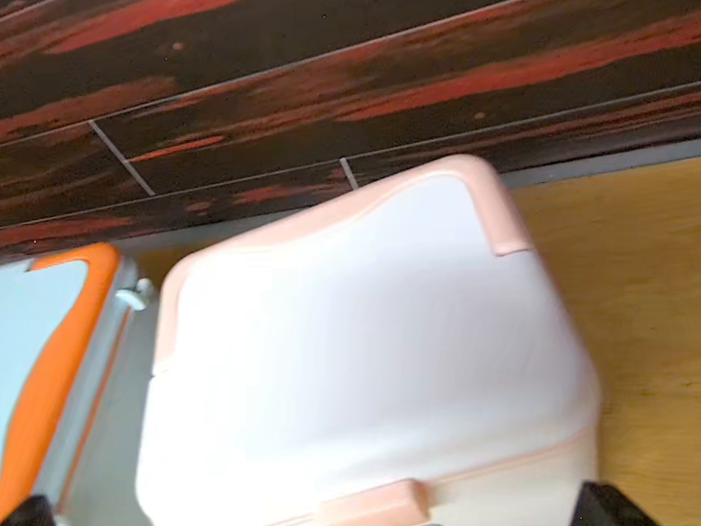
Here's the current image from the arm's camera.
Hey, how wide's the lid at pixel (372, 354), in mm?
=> 205
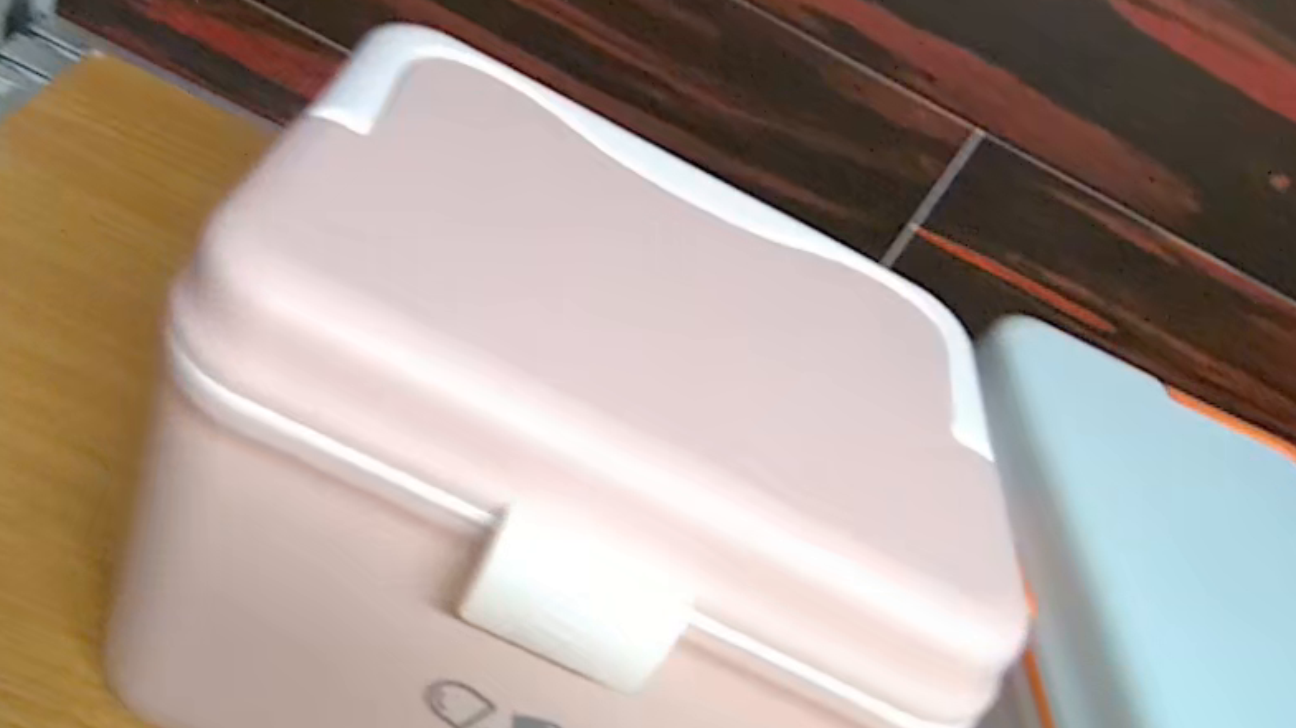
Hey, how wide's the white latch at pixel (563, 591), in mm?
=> 31
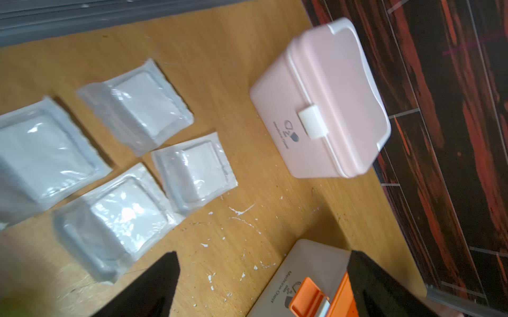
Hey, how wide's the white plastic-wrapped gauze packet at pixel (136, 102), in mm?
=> 99
